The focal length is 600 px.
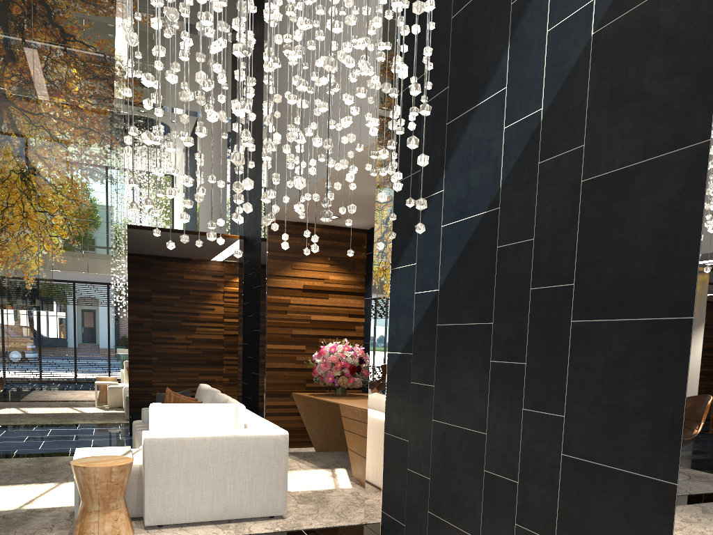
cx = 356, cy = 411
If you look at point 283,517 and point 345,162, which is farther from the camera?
point 283,517

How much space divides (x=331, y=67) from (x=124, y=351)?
22.2ft

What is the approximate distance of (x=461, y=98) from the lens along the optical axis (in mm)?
3224

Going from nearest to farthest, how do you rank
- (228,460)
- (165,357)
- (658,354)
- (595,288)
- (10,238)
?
(658,354), (595,288), (228,460), (10,238), (165,357)

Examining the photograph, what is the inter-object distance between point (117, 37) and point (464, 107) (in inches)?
215

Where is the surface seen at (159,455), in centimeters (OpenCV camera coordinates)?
(-136, 30, 416)

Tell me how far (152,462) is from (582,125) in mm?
3264

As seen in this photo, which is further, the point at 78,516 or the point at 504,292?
the point at 78,516

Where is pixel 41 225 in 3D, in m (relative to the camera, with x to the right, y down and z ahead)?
(-3.50, -2.07, 6.68)

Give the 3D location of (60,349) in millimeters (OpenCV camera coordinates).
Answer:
(-3807, -802, 7715)

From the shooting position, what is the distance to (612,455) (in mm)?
2287

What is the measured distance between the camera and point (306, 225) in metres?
7.33

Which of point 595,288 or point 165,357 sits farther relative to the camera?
point 165,357

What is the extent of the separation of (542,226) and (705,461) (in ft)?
4.08

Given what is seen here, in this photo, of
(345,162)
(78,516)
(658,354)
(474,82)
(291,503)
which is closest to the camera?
(658,354)

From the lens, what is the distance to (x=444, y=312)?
11.2 ft

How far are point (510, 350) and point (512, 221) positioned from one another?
0.60m

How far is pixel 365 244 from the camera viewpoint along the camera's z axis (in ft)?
25.1

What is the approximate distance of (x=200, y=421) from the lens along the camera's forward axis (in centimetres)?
446

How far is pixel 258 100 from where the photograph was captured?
7.51 metres

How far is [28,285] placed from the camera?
6.70 meters

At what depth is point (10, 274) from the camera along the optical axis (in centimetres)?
662

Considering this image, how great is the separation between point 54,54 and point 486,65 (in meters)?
5.70
